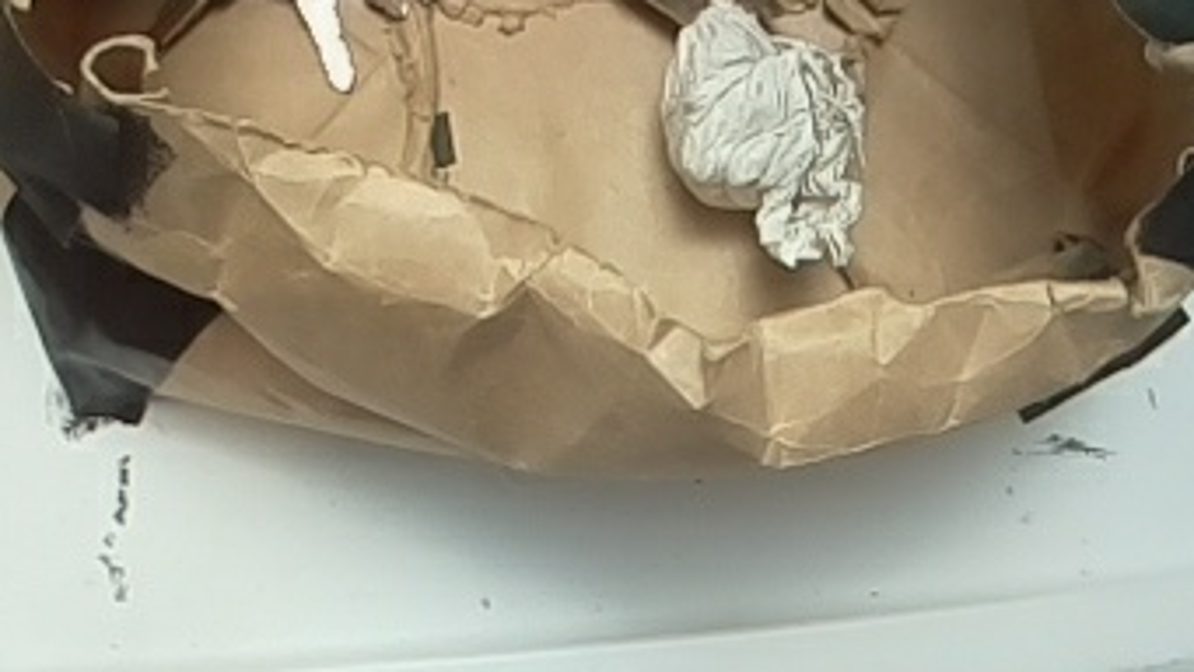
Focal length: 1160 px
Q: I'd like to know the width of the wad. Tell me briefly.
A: Roughly 4.5 centimeters.
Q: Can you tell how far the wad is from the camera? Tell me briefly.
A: Roughly 25.9 centimeters from the viewpoint.
